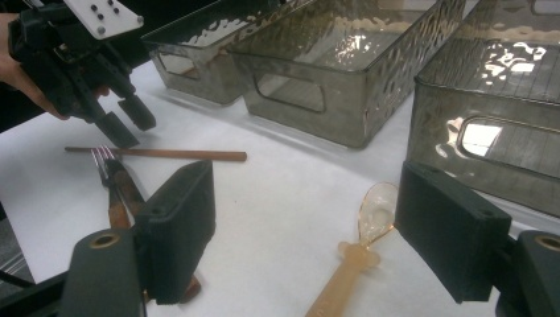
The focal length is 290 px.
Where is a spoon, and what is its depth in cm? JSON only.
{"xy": [375, 218], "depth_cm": 20.4}
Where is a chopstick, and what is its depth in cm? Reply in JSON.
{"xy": [181, 153], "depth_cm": 30.0}
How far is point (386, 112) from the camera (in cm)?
26.7
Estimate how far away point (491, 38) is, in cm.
35.0
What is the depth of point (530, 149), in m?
0.211
